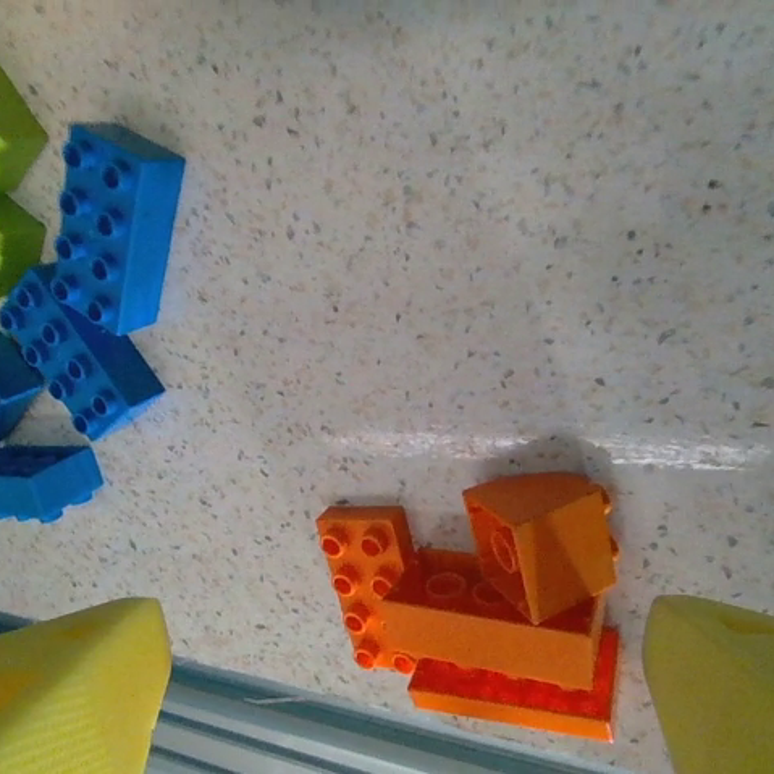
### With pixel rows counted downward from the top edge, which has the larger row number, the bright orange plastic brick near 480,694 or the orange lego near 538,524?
the bright orange plastic brick

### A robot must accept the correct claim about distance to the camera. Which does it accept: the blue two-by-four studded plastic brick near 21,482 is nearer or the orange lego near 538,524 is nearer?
the orange lego is nearer

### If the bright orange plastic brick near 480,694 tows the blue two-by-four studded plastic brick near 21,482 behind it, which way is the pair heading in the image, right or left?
right

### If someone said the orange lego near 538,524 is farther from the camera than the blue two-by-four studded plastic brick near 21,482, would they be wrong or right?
wrong

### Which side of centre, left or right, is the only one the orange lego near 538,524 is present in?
right

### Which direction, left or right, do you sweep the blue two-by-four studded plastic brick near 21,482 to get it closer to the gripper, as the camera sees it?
right

